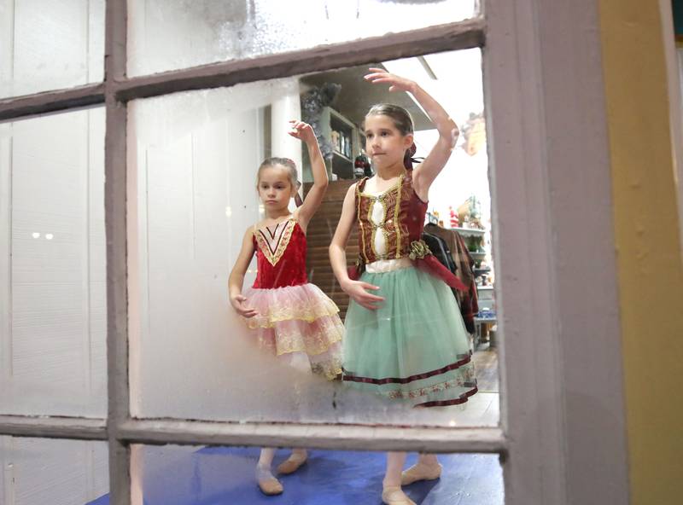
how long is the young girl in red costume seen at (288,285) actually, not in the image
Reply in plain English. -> 4.6 feet or so.
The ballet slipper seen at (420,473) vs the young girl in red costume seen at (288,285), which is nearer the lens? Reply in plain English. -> The ballet slipper is closer.
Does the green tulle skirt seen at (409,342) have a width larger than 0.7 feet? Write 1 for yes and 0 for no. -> 1
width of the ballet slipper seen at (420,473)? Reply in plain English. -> 0.2 feet wide.
